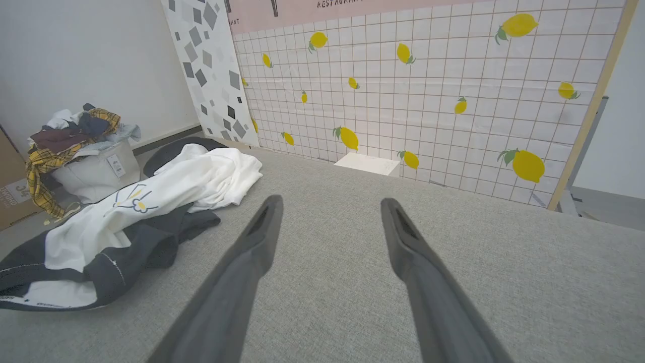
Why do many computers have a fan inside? The fan moves air over hot parts such as the processor to keep them from overheating.
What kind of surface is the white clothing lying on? A flat, grey surface
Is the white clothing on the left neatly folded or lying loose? It is lying loose and crumpled.
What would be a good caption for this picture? A robot gripper reaches over a grey surface with crumpled clothes beside a lemon-patterned backdrop.
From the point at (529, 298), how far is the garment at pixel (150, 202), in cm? 39.4 centimeters
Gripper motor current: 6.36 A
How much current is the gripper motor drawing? 6.36 A
